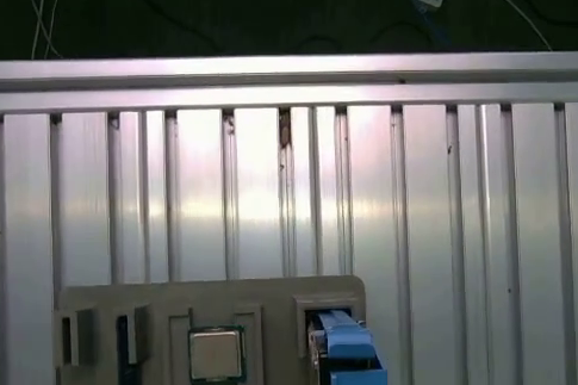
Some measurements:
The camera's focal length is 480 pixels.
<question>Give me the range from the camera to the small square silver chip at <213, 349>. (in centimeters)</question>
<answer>30.8 cm</answer>
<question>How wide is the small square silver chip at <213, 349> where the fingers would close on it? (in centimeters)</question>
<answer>3.3 cm</answer>
